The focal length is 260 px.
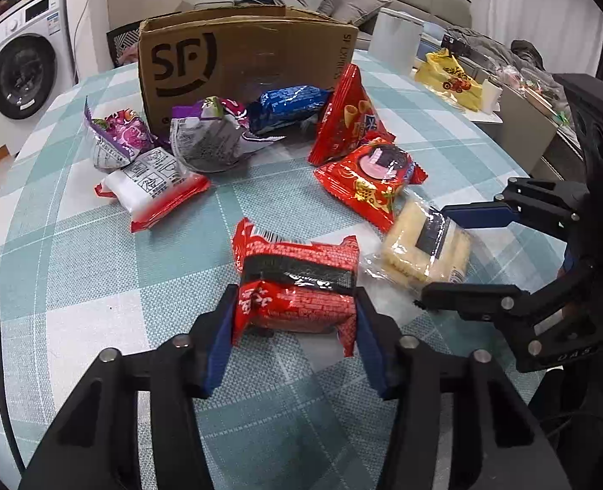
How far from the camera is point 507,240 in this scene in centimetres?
23.9

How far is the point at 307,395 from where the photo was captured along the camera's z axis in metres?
0.14

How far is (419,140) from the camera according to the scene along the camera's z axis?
32.7 centimetres

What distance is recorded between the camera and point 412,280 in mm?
178

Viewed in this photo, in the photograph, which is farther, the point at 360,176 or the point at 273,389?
the point at 360,176

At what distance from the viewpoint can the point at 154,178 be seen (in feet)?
0.58

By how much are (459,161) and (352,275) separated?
0.32 metres

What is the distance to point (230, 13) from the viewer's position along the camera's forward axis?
0.907ft

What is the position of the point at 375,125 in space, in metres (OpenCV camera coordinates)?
(0.082, -0.130, 0.255)

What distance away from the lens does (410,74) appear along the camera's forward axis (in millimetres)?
843

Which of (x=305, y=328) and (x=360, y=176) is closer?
(x=305, y=328)

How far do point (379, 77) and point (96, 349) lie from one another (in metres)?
0.66

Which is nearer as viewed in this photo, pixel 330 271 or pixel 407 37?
pixel 330 271

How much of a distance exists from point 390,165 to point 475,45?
10.215 feet

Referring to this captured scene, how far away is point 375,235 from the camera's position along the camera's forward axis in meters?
0.21

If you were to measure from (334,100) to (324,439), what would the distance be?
0.28m

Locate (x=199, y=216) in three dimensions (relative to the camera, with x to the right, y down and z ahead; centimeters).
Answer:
(-8.5, -2.3, 20.2)

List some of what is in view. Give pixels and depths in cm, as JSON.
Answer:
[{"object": "cracker pack", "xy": [427, 247], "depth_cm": 18.3}, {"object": "checked tablecloth", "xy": [93, 276], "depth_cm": 15.4}, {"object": "open SF cardboard box", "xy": [244, 58], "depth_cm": 21.2}]
